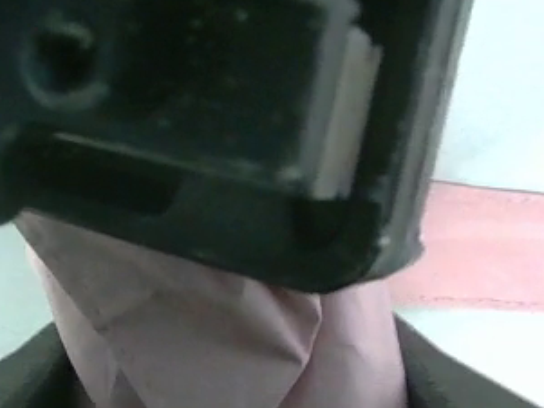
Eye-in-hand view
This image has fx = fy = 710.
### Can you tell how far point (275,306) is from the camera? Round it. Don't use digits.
eleven centimetres

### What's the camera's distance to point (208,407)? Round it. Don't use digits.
eleven centimetres

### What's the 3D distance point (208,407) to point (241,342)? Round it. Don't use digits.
one centimetre

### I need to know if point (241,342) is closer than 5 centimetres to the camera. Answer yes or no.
no

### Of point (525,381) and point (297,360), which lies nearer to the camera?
point (297,360)

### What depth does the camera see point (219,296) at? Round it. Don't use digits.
eleven centimetres

